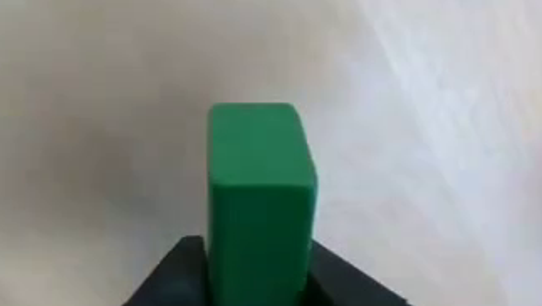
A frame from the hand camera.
Which is the more distant of the surface at (422, 84) and the green block at (255, 227)?
The surface at (422, 84)

nearer the camera? the surface at (400, 162) or the surface at (294, 37)
The surface at (294, 37)

Camera-to-surface at (250, 211) range?
Approximately 0.077m

I need to know which is nearer the camera, the surface at (539, 36) or the surface at (9, 123).
The surface at (9, 123)

How far away does the surface at (145, 59) sit from the point where this was shot?
Approximately 0.104m

The green block at (255, 227) from the surface at (250, 211), distance?
Approximately 0.003m

